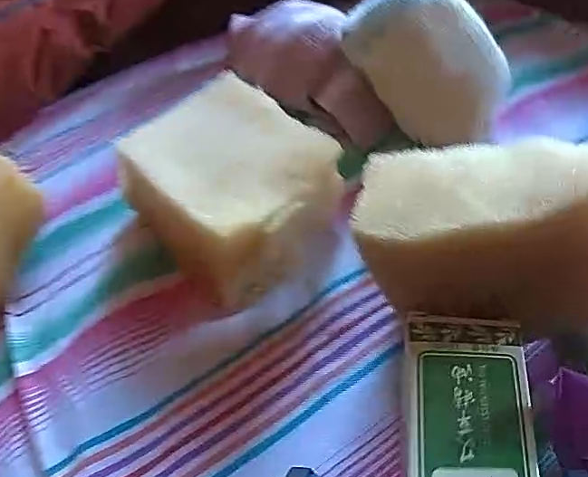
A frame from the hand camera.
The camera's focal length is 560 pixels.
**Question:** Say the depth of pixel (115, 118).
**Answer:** approx. 28.4 cm

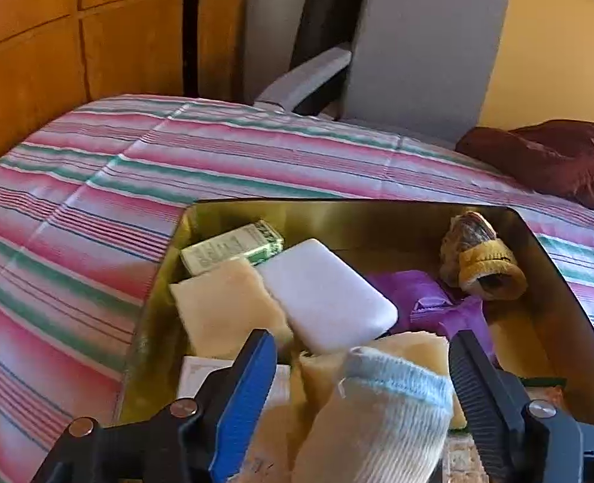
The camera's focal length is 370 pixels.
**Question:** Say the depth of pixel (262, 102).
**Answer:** approx. 61.9 cm

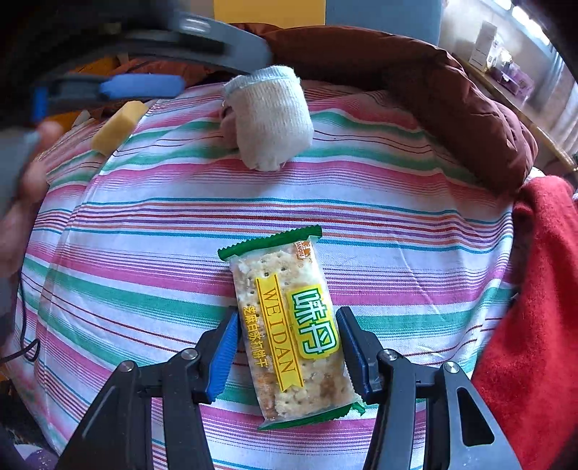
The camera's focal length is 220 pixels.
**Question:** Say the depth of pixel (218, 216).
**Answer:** approx. 14.9 cm

